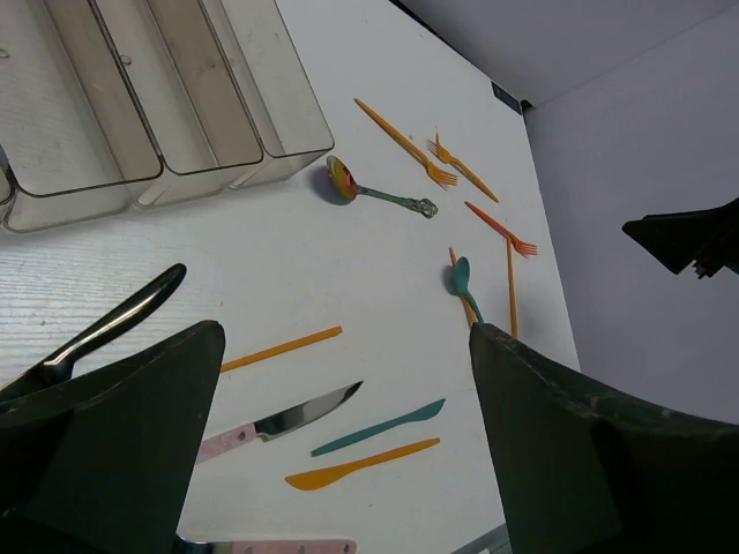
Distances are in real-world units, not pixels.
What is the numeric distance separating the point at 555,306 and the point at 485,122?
1.092ft

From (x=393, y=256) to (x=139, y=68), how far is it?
0.961ft

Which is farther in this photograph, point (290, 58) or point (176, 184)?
point (290, 58)

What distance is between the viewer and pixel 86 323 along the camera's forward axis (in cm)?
27.9

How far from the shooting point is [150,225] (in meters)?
0.323

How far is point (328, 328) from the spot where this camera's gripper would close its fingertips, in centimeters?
26.6

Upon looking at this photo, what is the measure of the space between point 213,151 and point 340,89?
20.1 centimetres

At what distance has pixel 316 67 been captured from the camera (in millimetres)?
491

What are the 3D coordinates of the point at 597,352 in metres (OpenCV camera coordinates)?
(0.440, 0.132, 0.836)

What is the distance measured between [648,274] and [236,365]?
2.459ft

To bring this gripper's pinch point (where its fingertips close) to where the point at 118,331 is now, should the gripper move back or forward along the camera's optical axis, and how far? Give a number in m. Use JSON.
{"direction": "forward", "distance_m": 0.140}

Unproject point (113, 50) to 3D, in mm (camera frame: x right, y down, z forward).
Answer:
(-147, -138, 267)

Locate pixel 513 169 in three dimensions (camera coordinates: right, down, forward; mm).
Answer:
(267, -197, 792)

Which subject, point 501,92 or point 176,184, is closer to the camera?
point 176,184

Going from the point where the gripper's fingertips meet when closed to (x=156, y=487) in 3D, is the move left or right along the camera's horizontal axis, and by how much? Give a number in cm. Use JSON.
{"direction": "left", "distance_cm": 4.2}

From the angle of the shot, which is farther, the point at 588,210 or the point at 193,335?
the point at 588,210

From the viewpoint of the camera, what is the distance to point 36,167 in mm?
280

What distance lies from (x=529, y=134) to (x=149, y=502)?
1.014 m

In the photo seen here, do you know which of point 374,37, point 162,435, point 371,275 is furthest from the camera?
point 374,37

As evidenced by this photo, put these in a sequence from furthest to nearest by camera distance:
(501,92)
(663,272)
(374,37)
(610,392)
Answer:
(501,92)
(663,272)
(374,37)
(610,392)

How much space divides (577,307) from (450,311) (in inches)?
17.35

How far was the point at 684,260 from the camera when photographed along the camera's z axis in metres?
0.480

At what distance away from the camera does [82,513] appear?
0.078 m

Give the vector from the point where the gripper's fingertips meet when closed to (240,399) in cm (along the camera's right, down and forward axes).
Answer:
(-8.4, 7.2, 18.8)

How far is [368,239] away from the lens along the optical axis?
48.0 cm

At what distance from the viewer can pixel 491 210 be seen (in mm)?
691

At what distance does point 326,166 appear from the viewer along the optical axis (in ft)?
1.517
